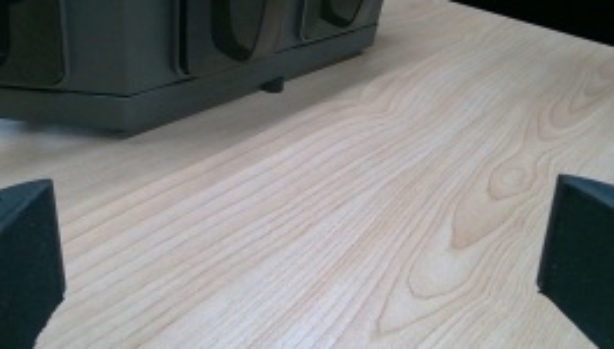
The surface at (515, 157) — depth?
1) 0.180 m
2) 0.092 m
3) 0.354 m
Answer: 3) 0.354 m
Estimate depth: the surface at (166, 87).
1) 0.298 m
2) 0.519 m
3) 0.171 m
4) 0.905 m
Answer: 1) 0.298 m
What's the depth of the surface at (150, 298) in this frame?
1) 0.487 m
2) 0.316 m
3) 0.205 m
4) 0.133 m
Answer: 3) 0.205 m
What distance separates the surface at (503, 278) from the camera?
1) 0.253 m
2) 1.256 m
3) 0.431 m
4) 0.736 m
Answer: 1) 0.253 m
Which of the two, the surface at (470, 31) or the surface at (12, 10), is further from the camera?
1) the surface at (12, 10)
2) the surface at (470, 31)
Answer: 2) the surface at (470, 31)
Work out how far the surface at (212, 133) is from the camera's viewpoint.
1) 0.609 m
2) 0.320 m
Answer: 2) 0.320 m
